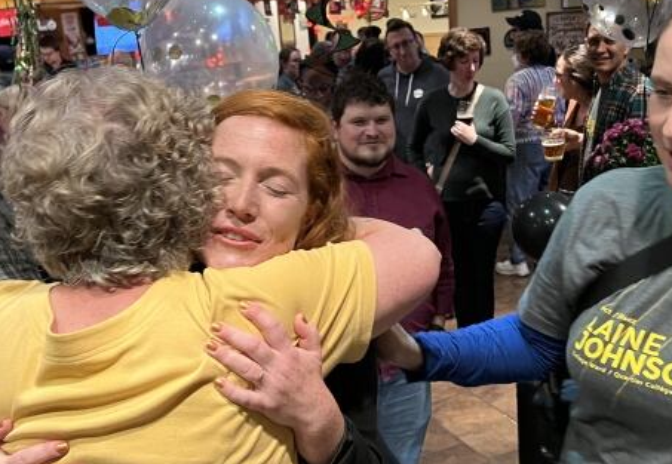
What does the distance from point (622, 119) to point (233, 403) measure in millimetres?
2664

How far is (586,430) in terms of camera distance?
1136 mm

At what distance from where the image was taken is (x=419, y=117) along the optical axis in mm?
4037

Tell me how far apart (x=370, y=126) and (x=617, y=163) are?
2.64 ft

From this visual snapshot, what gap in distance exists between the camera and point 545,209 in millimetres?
2413

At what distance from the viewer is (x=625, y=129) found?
7.86ft

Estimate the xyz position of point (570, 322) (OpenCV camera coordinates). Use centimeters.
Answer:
(37, 14, 120)

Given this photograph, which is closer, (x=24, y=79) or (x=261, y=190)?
(x=261, y=190)

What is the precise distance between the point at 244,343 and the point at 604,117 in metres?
2.68

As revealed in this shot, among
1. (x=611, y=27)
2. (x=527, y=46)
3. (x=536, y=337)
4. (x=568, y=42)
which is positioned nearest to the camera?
(x=536, y=337)

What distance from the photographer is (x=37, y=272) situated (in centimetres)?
278

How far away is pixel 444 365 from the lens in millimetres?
1271

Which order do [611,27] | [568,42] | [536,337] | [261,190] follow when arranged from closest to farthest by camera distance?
[261,190] → [536,337] → [611,27] → [568,42]

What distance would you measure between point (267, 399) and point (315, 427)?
0.09 metres

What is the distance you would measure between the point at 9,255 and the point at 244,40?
3.42 ft

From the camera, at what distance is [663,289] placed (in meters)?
1.02

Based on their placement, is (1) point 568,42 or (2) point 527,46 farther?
(1) point 568,42

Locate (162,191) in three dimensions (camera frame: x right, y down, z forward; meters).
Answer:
(-0.19, -0.04, 0.86)

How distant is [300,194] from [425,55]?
3.90 m

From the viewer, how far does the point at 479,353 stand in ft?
4.20

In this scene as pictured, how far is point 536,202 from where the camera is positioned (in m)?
2.47

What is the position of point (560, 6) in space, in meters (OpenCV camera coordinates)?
(2.33, -2.35, 7.94)

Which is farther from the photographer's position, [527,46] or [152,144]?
[527,46]
